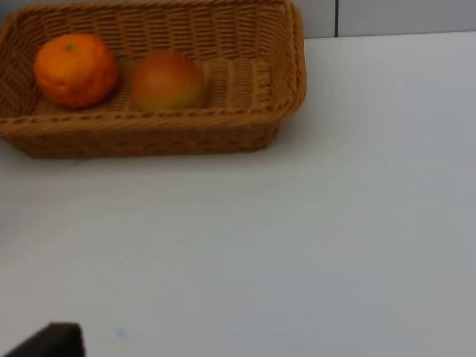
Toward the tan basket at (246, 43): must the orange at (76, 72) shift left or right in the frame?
right

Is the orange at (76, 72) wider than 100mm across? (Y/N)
N

